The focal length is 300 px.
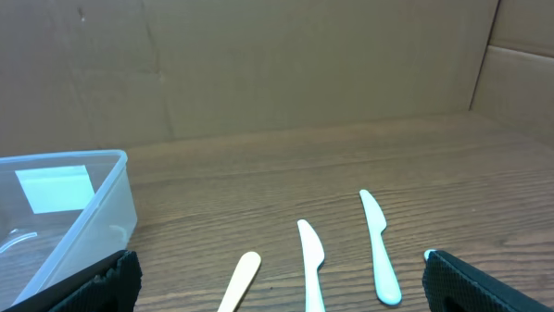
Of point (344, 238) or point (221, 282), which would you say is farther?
point (344, 238)

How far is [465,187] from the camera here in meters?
0.426

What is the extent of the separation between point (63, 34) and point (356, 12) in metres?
0.509

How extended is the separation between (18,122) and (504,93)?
935mm

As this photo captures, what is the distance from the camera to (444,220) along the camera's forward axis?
368mm

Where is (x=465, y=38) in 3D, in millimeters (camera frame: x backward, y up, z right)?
(-603, 238, 381)

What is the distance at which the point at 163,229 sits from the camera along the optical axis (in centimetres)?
37.7

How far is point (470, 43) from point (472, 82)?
0.090 metres

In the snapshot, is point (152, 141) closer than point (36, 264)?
No

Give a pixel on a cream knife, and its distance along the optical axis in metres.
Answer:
(235, 284), 0.296 metres

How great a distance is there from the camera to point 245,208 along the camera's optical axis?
405 millimetres

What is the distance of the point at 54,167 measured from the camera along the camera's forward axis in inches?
14.15

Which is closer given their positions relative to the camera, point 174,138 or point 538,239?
point 538,239

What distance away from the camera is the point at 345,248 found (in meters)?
0.335

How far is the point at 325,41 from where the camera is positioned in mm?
568

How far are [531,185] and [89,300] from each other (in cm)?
53.6

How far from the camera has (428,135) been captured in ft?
1.899

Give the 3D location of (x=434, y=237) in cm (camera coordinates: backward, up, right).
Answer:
(-34.3, -9.4, 18.1)
